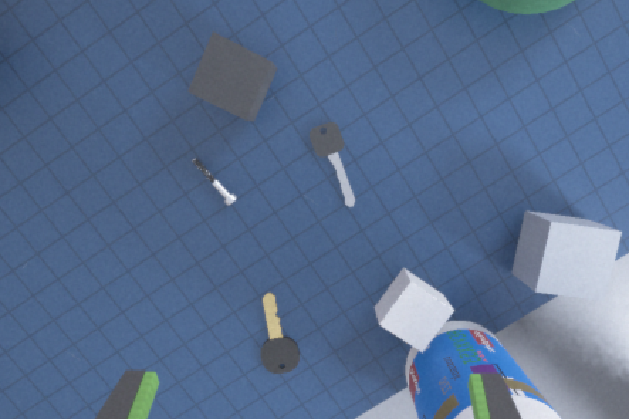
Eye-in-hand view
sideways alignment to the cube at (565,256)	Right: 12.8 centimeters
the key at (277,343) side-to-side offset from the gripper axis	Left: 4.0 centimeters
gripper tip distance to the key at (331,149)	22.3 centimeters
the block at (412,310) forward offset from the gripper tips along the gripper's pointing direction	15.1 centimeters
sideways move to the cube at (233,77)	Left: 5.5 centimeters
